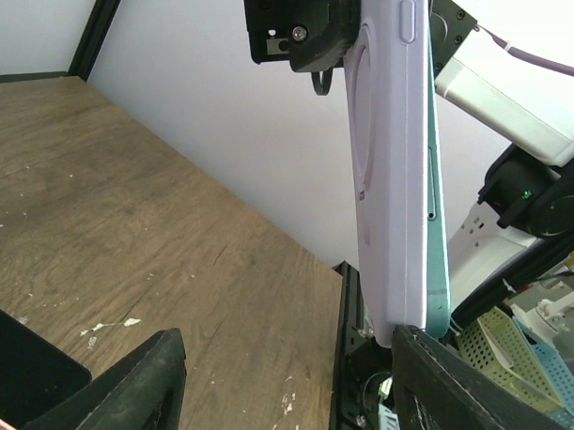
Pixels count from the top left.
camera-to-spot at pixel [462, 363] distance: 6.9 centimetres
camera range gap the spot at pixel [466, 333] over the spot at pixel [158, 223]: 33.6 centimetres
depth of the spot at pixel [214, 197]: 73.3 centimetres
